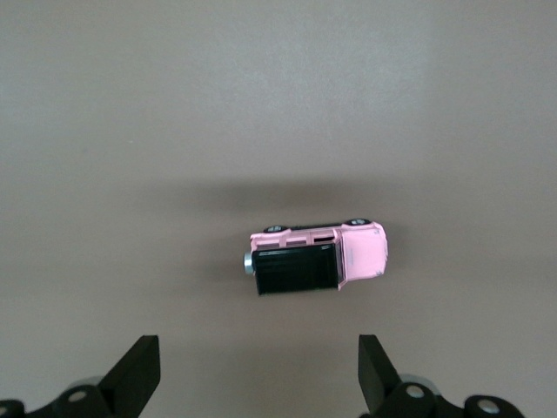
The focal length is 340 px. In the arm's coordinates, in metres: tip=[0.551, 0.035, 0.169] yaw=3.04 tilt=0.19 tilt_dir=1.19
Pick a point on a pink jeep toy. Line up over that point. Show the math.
Pink jeep toy: pixel (292, 259)
Where the gripper would land: (278, 234)
Gap right in the image ≈ 0.013 m
Gap up in the image ≈ -0.013 m
Image right, in the arm's axes = (cos(yaw), sin(yaw)) = (cos(3.04), sin(3.04)) = (-0.995, 0.101)
Image up, in the arm's axes = (-sin(yaw), cos(yaw)) = (-0.101, -0.995)
Move = gap right × image right + gap up × image up = 0.013 × (-0.995, 0.101) + (-0.013) × (-0.101, -0.995) = (-0.012, 0.014) m
Target = tip + move = (0.551, 0.035) + (-0.012, 0.014) = (0.539, 0.049) m
Distance to move = √((-0.012)² + 0.014²) = 0.018 m
Lined up before the move (within 0.02 m)? 0.018 < 0.02, so yes
